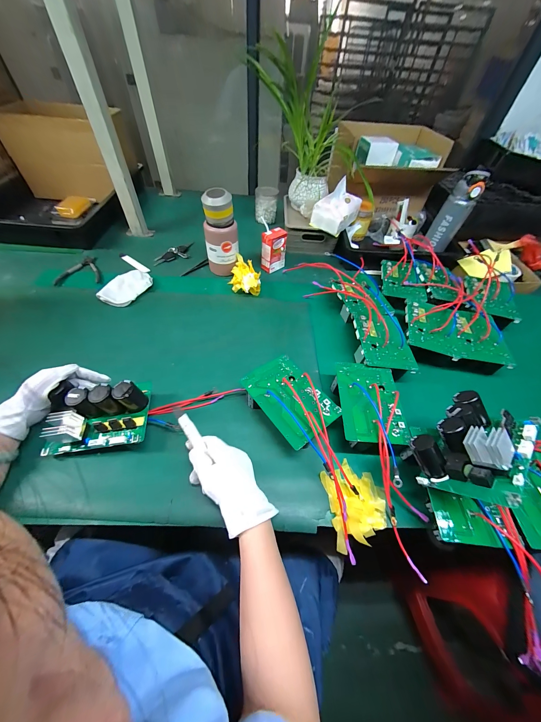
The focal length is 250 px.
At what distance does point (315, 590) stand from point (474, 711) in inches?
29.60

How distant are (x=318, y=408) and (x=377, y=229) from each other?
30.98 inches

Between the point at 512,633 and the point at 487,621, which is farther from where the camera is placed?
the point at 487,621

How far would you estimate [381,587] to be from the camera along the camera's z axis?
2.754 feet

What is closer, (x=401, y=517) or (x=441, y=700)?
(x=401, y=517)

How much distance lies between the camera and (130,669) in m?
0.234

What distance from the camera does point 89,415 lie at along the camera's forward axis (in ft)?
1.361

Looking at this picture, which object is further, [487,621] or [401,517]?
[487,621]

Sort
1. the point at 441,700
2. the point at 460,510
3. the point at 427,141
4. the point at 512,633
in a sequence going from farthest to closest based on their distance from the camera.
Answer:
the point at 427,141 > the point at 441,700 > the point at 512,633 > the point at 460,510

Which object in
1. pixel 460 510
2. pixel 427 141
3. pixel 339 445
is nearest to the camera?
pixel 460 510

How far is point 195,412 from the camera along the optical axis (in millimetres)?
470

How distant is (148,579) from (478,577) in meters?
0.732

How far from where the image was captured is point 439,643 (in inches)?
26.58

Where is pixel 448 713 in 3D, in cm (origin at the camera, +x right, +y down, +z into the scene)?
(50.4, 99.8, 70.8)

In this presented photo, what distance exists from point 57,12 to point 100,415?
0.755 meters

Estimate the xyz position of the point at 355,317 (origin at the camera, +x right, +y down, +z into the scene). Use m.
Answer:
(0.197, -0.101, 0.578)

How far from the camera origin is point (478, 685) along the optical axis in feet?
2.308

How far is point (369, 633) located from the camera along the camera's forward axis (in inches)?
31.29

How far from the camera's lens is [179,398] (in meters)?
0.483

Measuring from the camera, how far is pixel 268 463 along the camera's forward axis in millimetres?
424

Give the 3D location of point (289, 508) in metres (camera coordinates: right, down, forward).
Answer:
(0.029, 0.227, 0.384)

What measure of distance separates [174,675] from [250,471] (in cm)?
20.2

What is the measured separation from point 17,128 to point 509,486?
1456 millimetres
